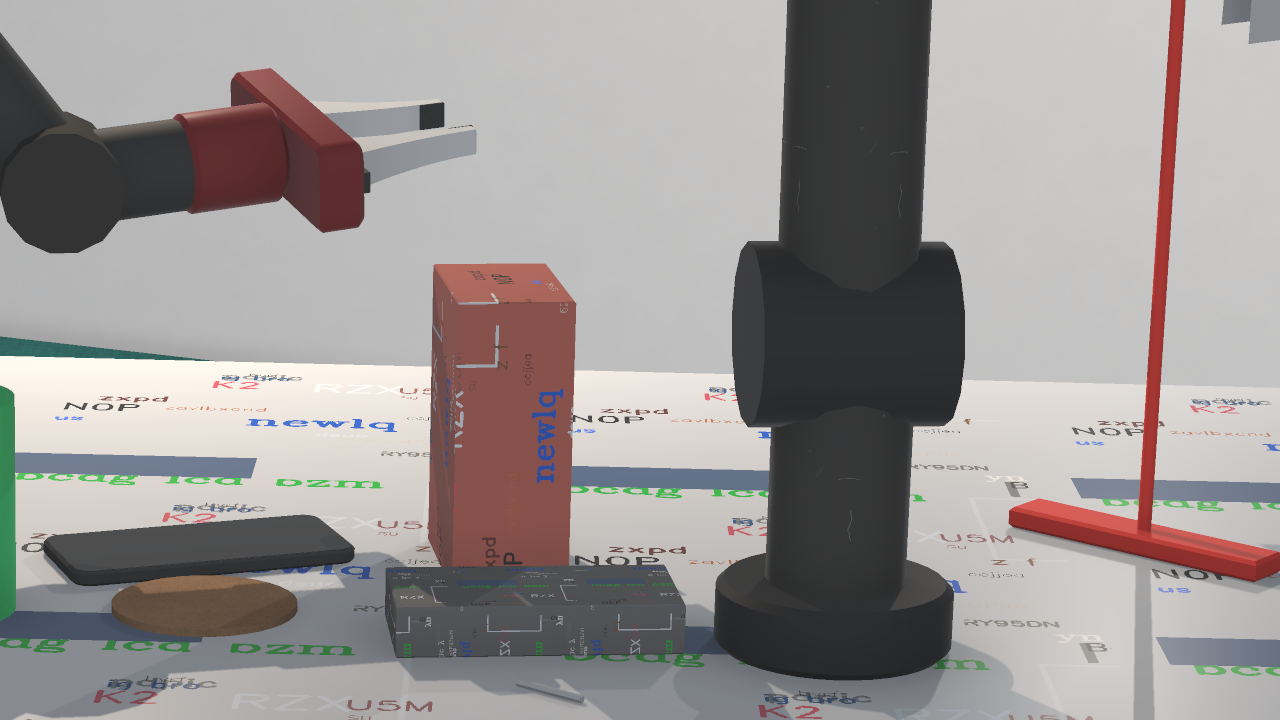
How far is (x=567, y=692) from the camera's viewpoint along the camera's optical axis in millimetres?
1772

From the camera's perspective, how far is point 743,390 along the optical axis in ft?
6.030

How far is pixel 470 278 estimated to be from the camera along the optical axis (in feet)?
6.448

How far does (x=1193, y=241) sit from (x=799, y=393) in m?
2.923

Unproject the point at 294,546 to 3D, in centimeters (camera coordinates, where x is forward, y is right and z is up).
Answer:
(198.5, -18.7, -10.1)

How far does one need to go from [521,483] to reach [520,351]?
0.071m

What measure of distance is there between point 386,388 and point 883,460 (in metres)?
0.629

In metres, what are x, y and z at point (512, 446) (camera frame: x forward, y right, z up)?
(1.928, -0.067, -0.045)

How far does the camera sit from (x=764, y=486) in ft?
7.118

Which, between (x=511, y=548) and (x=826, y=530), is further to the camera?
(x=511, y=548)

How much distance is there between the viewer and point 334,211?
202.2cm

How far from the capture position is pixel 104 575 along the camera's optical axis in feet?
6.332

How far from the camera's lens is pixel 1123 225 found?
15.319 ft

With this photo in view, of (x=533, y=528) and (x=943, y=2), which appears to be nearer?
(x=533, y=528)

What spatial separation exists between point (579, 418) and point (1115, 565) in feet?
1.386

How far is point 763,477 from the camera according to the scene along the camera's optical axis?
218.9 centimetres

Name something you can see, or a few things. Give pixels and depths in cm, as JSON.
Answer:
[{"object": "phone", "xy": [197, 549], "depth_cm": 197.4}]

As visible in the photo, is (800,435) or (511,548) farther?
(511,548)
